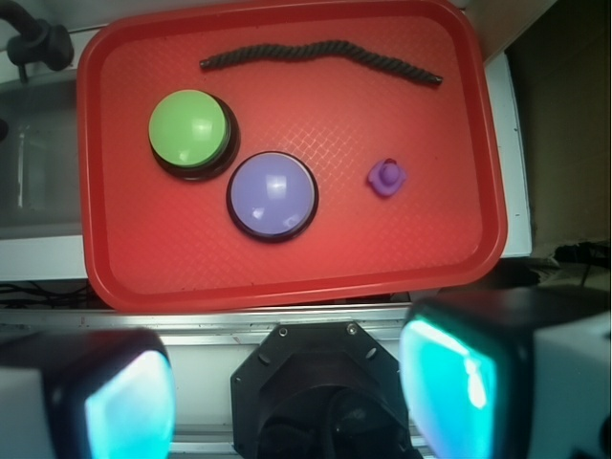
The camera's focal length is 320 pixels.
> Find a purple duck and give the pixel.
<387, 177>
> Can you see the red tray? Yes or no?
Yes.
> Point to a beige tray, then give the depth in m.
I can't answer that: there isn't a beige tray in the photo.
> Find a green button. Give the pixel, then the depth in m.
<191, 130>, 0.282 m
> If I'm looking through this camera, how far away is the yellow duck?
I'd need a view that shows the yellow duck, and this one doesn't.
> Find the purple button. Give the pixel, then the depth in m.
<272, 195>, 0.283 m
